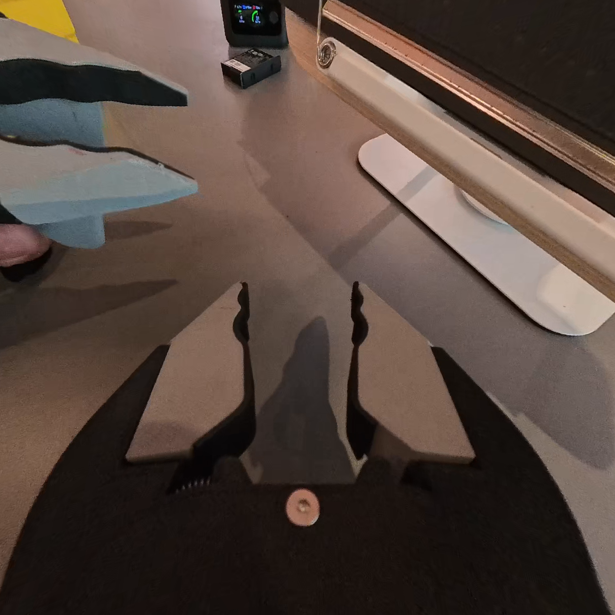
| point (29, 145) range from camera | 0.097 metres. |
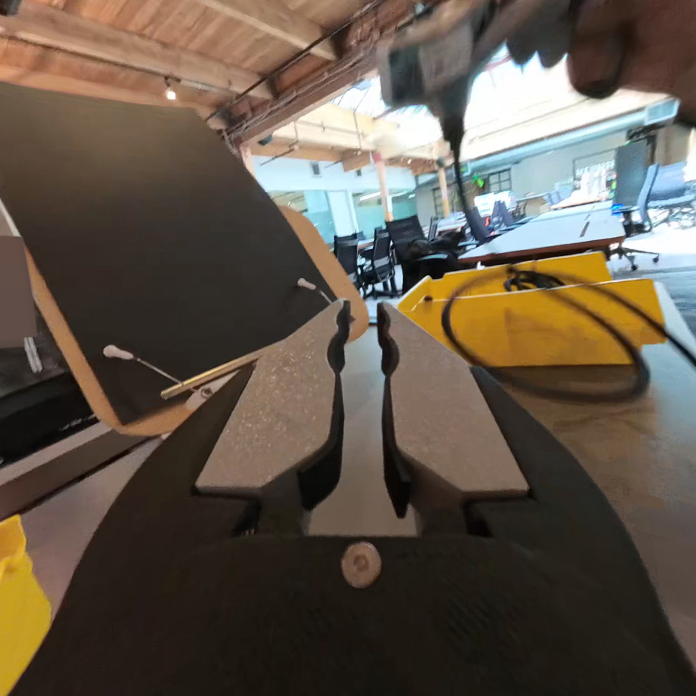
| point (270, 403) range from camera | 0.085 metres. |
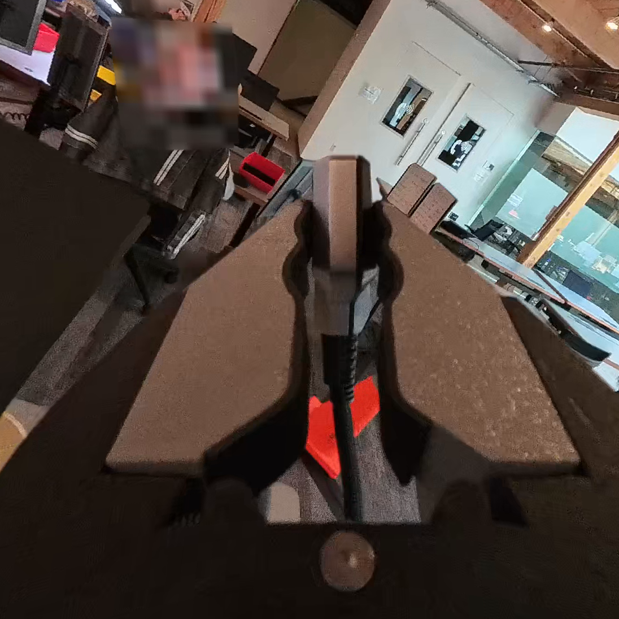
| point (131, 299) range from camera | 2.329 metres. |
